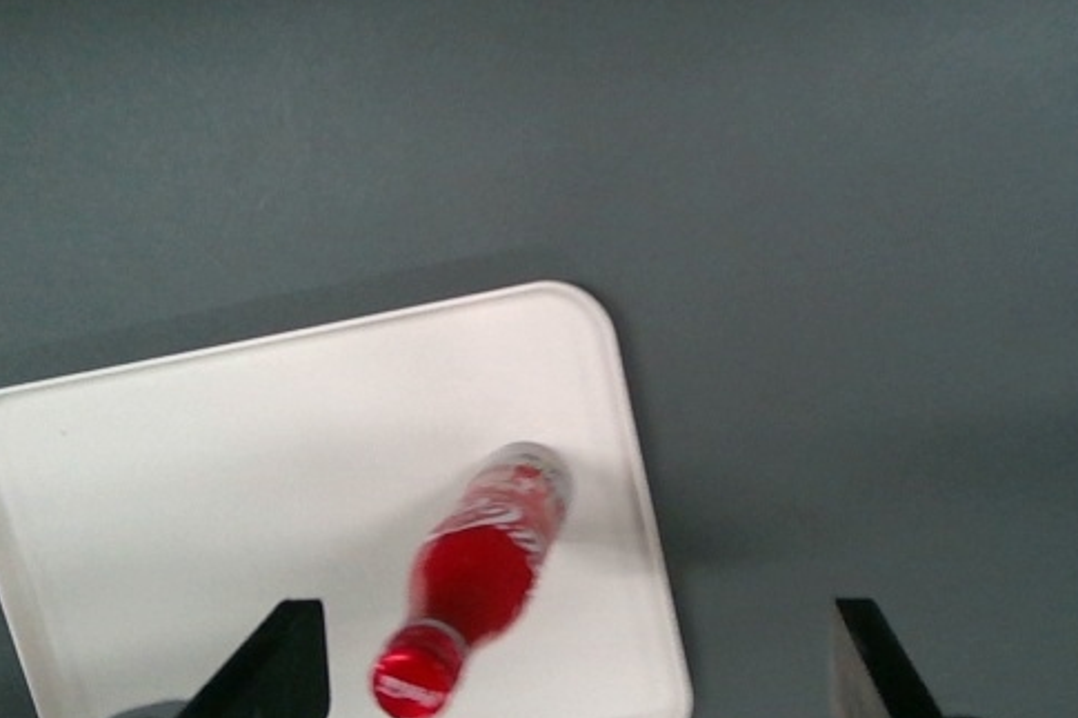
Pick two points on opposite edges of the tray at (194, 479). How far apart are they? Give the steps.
Physical size ≈ 37.6 cm
Edge pixels: (12, 633), (651, 506)
Apparent size = √((651 − 12)² + (633 − 506)²) = 651 px
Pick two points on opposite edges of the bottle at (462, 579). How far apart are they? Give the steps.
Physical size ≈ 4.6 cm
Edge pixels: (417, 559), (524, 608)
Apparent size = √((524 − 417)² + (608 − 559)²) = 118 px
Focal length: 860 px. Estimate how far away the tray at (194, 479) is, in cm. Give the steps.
Distance from the camera = focal length × physical size ÷ apparent size = 860 × 37.6 ÷ 651 = 49.7 cm
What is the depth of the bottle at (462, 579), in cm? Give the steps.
Distance from the camera = focal length × physical size ÷ apparent size = 860 × 4.6 ÷ 118 = 33.5 cm
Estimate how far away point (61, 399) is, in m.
0.469
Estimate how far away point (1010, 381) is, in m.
0.434
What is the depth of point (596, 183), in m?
0.432
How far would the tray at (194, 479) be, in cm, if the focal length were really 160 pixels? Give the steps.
Distance from the camera = focal length × physical size ÷ apparent size = 160 × 37.6 ÷ 651 = 9.2 cm
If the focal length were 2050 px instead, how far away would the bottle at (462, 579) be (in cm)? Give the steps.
Distance from the camera = focal length × physical size ÷ apparent size = 2050 × 4.6 ÷ 118 = 79.9 cm
